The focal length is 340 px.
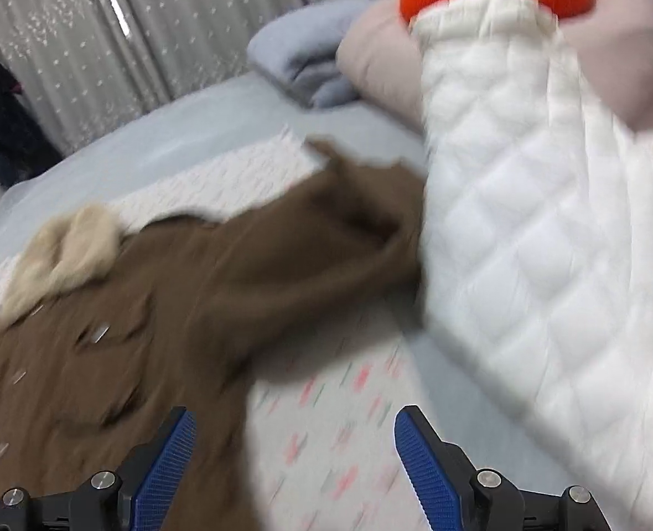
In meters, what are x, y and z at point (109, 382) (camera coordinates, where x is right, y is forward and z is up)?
(-0.191, 0.245, -0.097)

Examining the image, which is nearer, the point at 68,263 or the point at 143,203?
the point at 68,263

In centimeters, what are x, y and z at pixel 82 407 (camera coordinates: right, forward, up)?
(-21.8, 22.9, -11.9)

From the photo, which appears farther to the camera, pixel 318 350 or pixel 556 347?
pixel 318 350

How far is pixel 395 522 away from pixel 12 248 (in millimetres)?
972

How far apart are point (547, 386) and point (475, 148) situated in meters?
0.181

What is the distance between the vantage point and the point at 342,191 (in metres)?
0.320

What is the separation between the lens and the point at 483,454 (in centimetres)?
19.0

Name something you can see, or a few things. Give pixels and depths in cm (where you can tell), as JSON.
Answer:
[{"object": "white diamond-quilted garment", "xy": [554, 243]}, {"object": "printed blanket", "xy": [350, 431], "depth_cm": 21.6}]

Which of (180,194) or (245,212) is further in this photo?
(180,194)

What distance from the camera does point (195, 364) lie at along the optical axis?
0.761ft

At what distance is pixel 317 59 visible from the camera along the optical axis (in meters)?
0.728

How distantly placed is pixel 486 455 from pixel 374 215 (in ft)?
0.716

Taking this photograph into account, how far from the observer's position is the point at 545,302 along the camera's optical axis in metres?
0.190

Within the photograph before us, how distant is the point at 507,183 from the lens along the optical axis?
0.222 metres

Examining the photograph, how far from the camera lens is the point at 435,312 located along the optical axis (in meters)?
0.258

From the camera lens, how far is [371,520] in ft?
0.552

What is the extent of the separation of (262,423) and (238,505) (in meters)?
0.066
